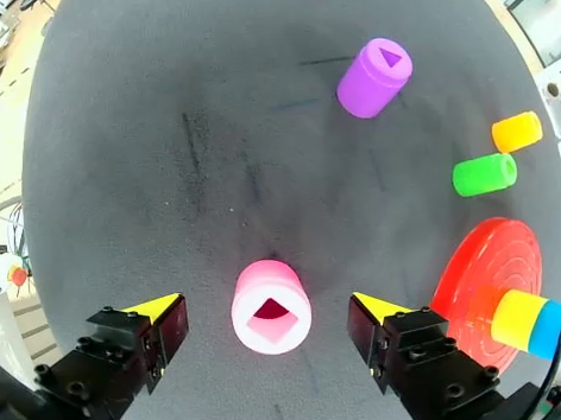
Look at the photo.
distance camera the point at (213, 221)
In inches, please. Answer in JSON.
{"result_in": 6.0}
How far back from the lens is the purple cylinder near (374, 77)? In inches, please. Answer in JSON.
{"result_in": 4.8}
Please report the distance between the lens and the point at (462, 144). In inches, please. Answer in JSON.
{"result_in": 6.6}
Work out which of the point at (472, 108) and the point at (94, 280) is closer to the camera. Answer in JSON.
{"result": "point at (94, 280)"}
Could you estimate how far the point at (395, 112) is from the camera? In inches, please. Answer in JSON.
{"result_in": 6.4}
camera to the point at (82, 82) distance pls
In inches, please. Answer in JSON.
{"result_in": 5.9}
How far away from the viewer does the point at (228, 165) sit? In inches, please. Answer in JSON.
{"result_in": 6.1}
